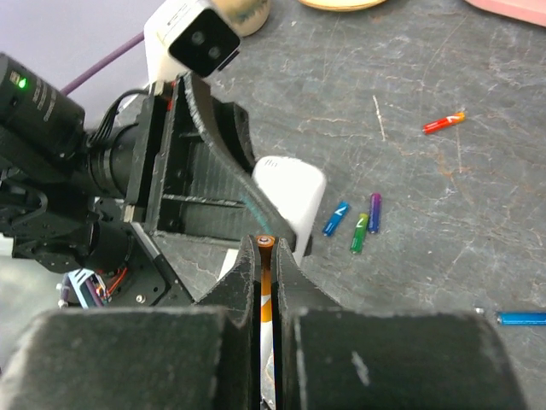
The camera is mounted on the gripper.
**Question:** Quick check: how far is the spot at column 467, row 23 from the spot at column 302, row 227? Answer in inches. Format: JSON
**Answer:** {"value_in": 15.8}

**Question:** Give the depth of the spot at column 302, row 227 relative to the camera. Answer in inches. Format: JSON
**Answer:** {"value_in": 7.3}

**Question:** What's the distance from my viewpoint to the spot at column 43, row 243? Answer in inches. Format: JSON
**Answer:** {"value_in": 12.6}

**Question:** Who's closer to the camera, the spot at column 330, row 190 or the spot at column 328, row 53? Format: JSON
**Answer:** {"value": "spot at column 330, row 190"}

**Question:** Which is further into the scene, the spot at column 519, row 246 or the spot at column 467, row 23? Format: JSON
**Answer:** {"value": "spot at column 467, row 23"}

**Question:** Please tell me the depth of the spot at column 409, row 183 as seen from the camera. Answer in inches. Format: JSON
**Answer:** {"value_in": 14.2}

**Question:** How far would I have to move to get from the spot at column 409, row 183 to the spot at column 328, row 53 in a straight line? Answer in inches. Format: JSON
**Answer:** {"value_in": 9.1}

